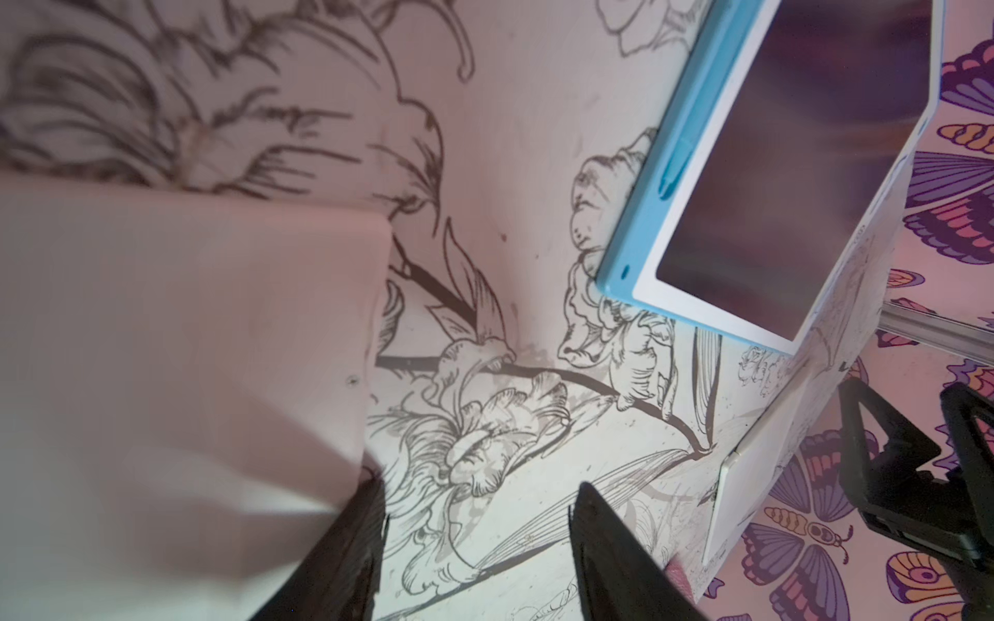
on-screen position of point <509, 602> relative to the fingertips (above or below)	below
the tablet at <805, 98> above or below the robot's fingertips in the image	above
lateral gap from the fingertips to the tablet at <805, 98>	right 121 millimetres
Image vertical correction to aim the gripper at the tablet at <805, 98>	up
